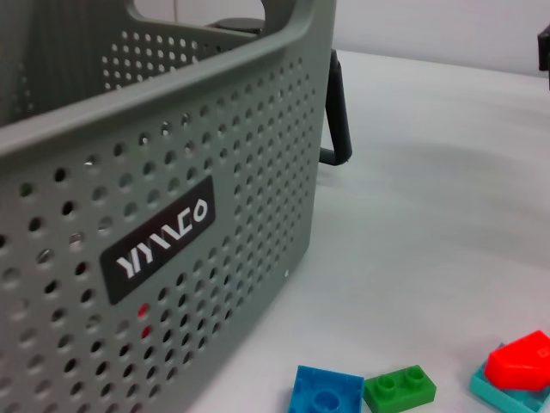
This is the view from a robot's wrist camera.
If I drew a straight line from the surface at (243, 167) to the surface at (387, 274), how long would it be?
About 15.7 cm.

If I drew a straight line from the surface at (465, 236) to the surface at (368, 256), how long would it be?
About 7.9 cm.

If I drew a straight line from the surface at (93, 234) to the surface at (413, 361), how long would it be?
About 18.8 cm.

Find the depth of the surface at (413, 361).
About 27.3 cm.

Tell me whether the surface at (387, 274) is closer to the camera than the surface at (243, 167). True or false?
False.

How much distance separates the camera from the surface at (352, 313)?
About 30.4 cm.

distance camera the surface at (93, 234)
About 15.4 cm.

